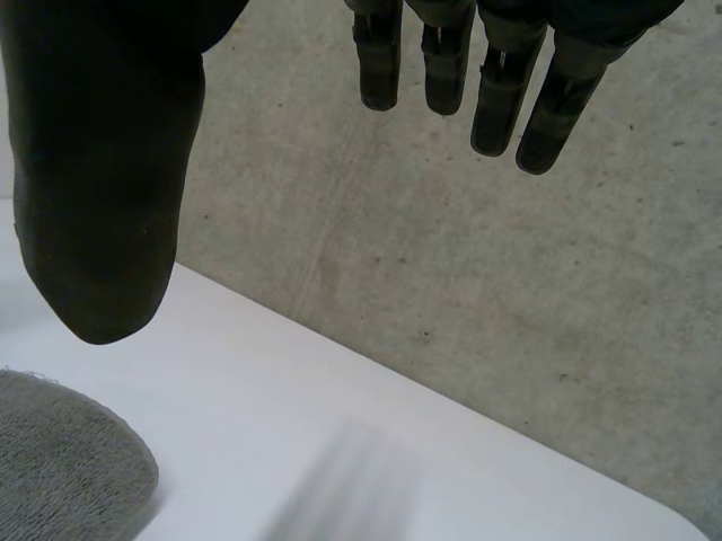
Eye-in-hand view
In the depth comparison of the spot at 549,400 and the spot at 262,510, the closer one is the spot at 262,510.
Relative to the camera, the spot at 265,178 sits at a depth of 72.0 cm.
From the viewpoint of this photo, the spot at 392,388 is 64.4 cm away.
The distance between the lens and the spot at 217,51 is 71.2 cm.
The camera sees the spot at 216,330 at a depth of 62.2 cm.
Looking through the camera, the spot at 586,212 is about 58.5 cm away.
